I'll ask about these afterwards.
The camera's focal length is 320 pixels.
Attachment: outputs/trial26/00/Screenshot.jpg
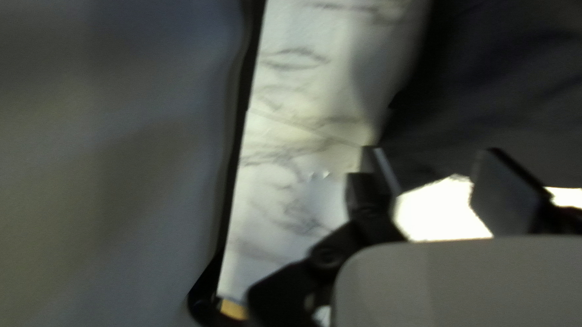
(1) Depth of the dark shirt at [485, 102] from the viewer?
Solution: 26.0 centimetres
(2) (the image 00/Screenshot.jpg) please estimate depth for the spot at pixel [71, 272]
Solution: 21.9 centimetres
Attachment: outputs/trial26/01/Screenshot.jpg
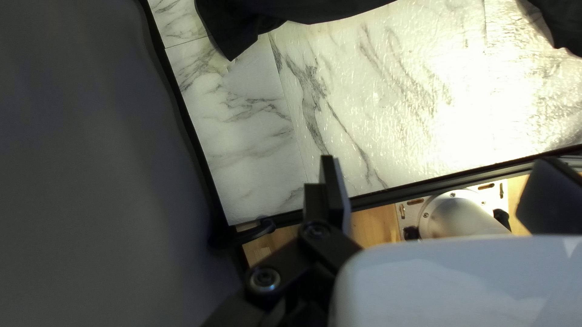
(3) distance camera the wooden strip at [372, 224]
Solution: 59.0 centimetres
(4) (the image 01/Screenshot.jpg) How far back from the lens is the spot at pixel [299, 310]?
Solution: 10.9 centimetres
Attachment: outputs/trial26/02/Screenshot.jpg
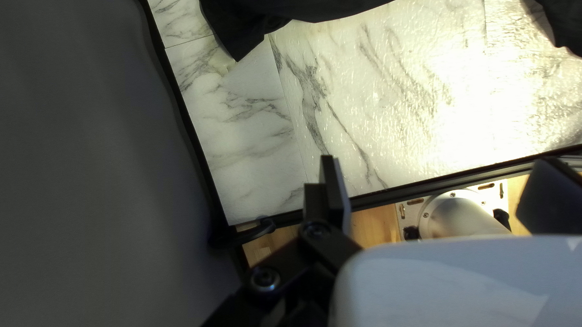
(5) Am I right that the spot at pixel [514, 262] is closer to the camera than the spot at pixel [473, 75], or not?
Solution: yes
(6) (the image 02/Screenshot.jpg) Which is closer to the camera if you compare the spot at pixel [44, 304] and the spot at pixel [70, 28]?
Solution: the spot at pixel [44, 304]
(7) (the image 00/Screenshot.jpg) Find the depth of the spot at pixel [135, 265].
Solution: 29.3 centimetres
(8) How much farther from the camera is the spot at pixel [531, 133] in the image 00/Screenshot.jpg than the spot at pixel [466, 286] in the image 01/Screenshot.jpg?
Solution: 18.6 centimetres
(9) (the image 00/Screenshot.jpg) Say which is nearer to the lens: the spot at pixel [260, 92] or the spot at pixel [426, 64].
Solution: the spot at pixel [426, 64]
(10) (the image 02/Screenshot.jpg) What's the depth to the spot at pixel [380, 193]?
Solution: 56.4 centimetres
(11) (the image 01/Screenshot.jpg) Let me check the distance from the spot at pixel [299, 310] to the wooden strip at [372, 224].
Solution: 50.4 centimetres
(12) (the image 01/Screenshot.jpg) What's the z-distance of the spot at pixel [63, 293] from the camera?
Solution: 28.0 centimetres
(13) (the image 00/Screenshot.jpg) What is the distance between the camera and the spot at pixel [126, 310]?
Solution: 31.1 centimetres
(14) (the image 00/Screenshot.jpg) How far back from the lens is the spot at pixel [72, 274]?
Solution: 22.0 centimetres
